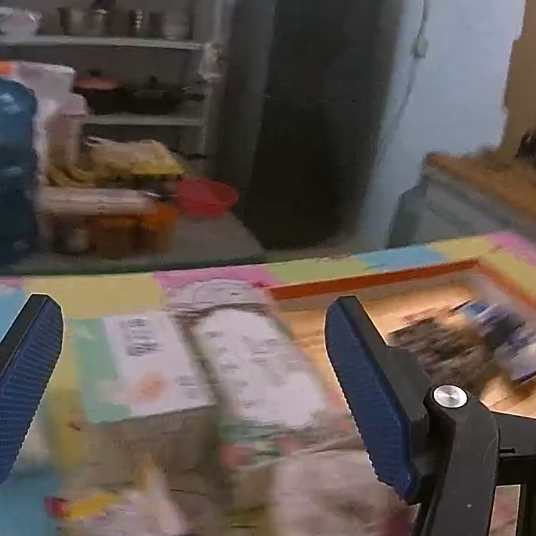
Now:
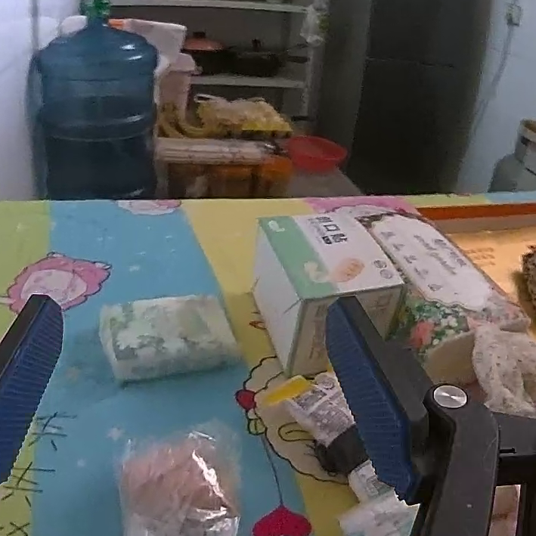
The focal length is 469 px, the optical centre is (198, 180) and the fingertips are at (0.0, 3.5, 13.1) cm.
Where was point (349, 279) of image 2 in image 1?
[147, 400]
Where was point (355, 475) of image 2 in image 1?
out of view
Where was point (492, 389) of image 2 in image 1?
out of view
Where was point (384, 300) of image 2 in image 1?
[191, 420]
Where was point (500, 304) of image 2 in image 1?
[328, 420]
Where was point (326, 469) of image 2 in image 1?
out of view
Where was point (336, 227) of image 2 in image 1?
[148, 333]
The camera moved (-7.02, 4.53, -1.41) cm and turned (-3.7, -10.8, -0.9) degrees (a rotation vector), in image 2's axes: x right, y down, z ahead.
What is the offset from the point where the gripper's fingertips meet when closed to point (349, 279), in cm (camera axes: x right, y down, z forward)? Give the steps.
In image 1: (147, 400)
Lens distortion: too large to triangulate
Estimated depth: about 24.8 cm
Right of the camera: about 8.5 cm
Down from the camera: about 5.5 cm
From the fingertips = (right, down, depth) - fingertips = (8.5, 5.5, 24.8) - (0.0, 3.5, 13.1) = (8.5, 2.0, 11.7) cm
Between the fingers? no
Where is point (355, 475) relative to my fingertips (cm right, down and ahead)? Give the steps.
In image 1: out of view, so can't triangulate
Estimated depth: about 18.1 cm
Right of the camera: about 7.5 cm
Down from the camera: about 14.0 cm
From the fingertips = (right, down, depth) - fingertips = (7.5, 14.0, 18.1) - (0.0, 3.5, 13.1) = (7.5, 10.5, 5.0) cm
Between the fingers? no
